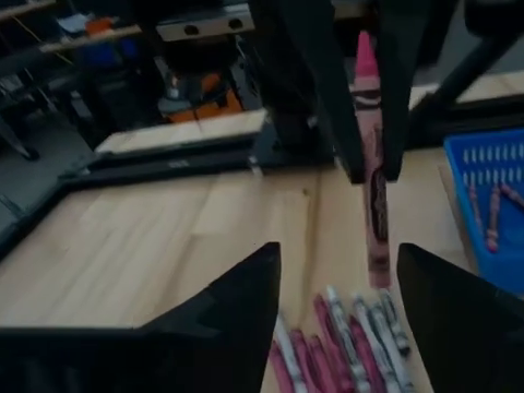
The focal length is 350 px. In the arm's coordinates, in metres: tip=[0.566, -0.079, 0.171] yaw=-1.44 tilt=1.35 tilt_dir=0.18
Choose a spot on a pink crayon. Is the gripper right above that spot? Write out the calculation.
Pink crayon: pixel (372, 209)
Where the gripper would land: below the image
Error right in the image: about 0.013 m
Error up in the image: about 0.021 m
Image right, in the arm's axes = (cos(yaw), sin(yaw)) = (cos(-1.44), sin(-1.44)) = (0.130, -0.991)
Image up, in the arm's axes = (-sin(yaw), cos(yaw)) = (0.991, 0.130)
Move = error right * image right + error up * image up = 0.013 * (0.130, -0.991) + 0.021 * (0.991, 0.130) = (0.023, -0.010) m
Target = tip + move = (0.566, -0.079) + (0.023, -0.010) = (0.589, -0.089) m
Length of the move = sqrt(0.023^2 + (-0.010)^2) = 0.025 m
Lined up (within 0.02 m)? 0.025 >= 0.02, so no
